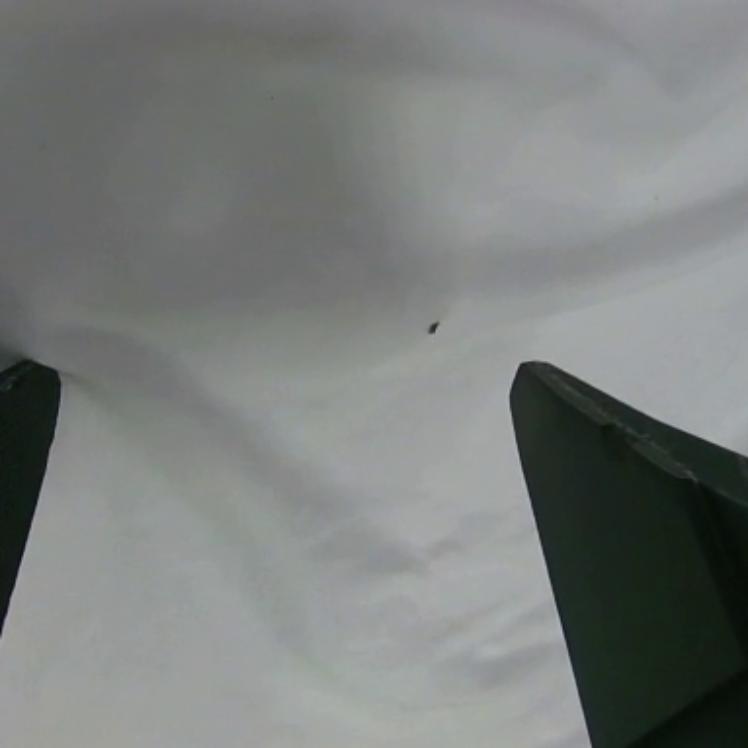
To line up with the white cloth at 172,108, the gripper must shift left.
Along the tool axis, the white cloth at 172,108 sits beyond the tool tip by 1.3 inches.
